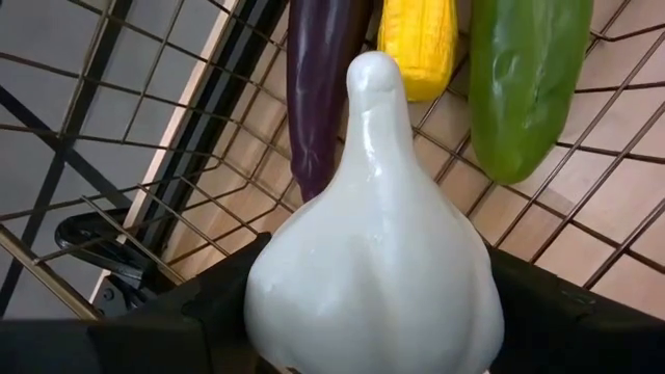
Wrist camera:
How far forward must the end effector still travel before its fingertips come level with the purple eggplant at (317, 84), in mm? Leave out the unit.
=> 85
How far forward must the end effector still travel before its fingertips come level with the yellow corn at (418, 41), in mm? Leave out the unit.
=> 68
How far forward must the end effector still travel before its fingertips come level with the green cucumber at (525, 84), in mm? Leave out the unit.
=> 53
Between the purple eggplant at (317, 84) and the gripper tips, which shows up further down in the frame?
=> The gripper tips
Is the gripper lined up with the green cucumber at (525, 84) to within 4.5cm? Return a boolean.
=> False
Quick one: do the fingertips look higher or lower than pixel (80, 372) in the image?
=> Higher
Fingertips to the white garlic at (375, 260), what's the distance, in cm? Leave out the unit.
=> 4.4
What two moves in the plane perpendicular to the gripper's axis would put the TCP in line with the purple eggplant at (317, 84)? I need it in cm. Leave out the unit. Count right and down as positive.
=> -2.0, -4.7
